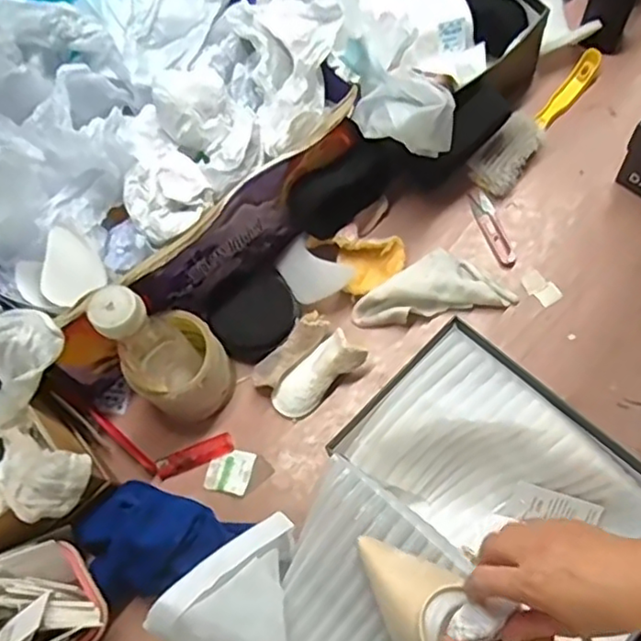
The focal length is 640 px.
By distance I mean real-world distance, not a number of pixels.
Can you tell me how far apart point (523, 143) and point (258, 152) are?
1.039 feet

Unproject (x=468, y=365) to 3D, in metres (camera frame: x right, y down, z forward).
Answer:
(0.141, 0.042, 0.587)

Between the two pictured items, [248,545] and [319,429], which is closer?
[248,545]

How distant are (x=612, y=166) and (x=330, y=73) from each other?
35.0 cm

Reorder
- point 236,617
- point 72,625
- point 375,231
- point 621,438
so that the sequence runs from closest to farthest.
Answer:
point 236,617
point 72,625
point 621,438
point 375,231

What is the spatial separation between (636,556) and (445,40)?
646 mm

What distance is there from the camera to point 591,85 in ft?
2.63

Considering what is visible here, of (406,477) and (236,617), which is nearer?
(236,617)

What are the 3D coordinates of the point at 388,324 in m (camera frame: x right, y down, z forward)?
(0.076, 0.006, 0.692)

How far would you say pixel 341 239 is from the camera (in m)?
0.70

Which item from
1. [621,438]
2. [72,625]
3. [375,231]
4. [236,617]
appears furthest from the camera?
[375,231]

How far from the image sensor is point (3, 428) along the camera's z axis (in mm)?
599

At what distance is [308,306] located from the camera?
693 mm

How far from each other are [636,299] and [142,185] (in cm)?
51.6

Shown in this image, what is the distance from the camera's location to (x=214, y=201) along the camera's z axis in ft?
2.04

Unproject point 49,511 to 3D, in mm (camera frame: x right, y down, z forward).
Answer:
(-225, 163, 555)

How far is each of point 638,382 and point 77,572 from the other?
1.875 feet

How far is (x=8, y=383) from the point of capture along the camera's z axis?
57.7cm

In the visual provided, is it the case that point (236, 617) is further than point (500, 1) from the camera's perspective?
No

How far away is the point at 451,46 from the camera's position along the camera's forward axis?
801 millimetres

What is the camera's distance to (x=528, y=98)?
0.83 m

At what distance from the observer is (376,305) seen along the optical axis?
2.270ft

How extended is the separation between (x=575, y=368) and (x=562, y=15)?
470mm
